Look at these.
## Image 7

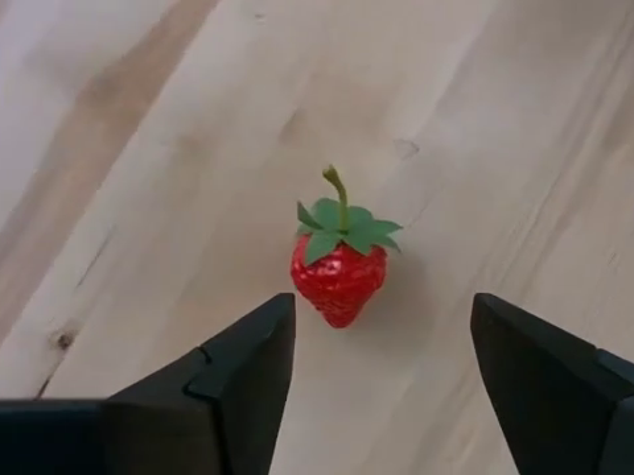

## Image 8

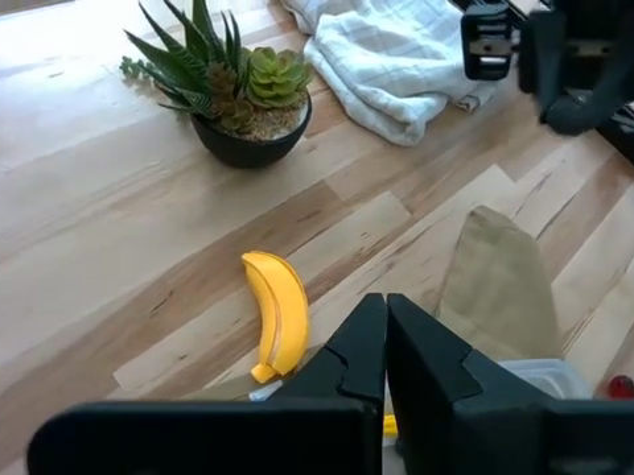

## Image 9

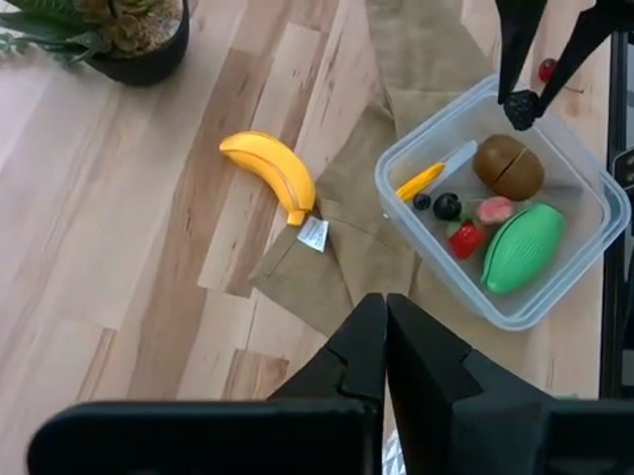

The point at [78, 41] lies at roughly 303 millimeters from the camera.
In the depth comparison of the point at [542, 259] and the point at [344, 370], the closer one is the point at [344, 370].
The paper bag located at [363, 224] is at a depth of 367 millimeters.
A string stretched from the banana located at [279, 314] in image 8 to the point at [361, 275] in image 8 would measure 94 millimeters.
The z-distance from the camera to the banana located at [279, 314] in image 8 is 306 millimeters.
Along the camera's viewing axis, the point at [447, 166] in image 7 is 160 millimeters out.
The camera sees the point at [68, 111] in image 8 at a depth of 380 millimeters.
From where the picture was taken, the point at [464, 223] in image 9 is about 372 millimeters away.
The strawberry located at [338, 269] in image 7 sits 132 millimeters from the camera.
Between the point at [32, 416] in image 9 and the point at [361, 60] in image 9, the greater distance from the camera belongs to the point at [361, 60] in image 9.
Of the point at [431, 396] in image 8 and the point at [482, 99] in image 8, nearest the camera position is the point at [431, 396] in image 8.
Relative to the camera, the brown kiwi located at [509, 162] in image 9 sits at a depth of 363 millimeters.
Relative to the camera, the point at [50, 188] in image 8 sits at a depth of 343 millimeters.
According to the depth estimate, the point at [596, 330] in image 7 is 159 millimeters from the camera.
